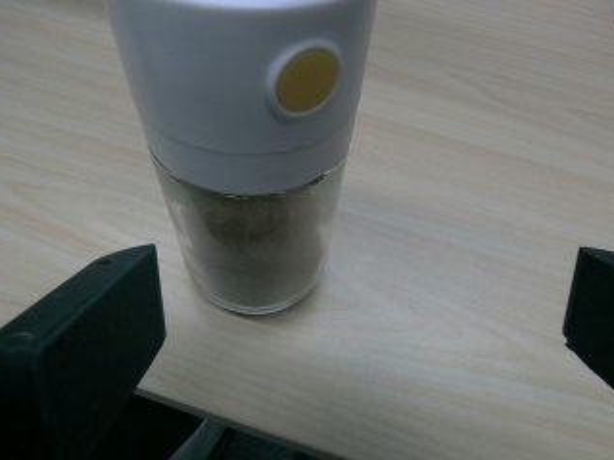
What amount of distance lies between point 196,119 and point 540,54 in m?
0.30

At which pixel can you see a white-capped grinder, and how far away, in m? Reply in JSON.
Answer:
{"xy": [244, 163], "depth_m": 0.087}

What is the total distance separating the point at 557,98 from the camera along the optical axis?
10.23 inches

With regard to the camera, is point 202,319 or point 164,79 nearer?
point 164,79

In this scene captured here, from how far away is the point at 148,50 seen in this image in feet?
0.24

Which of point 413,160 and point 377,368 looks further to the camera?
point 413,160

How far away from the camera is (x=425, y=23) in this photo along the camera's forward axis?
0.31 m

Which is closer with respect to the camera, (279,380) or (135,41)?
(135,41)

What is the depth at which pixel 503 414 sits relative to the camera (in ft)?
0.46

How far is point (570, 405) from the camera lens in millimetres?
144

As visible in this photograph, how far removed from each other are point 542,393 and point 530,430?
0.01 m

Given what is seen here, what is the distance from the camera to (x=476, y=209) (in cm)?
19.8

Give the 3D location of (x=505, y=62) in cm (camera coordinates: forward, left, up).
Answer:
(28.2, -13.8, 11.6)

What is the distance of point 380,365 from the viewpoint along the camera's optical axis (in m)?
0.15

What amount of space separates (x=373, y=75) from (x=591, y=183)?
139 mm

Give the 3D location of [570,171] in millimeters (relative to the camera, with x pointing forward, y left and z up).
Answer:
(219, -143, 32)

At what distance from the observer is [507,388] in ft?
0.48

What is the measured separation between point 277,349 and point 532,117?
0.21 meters
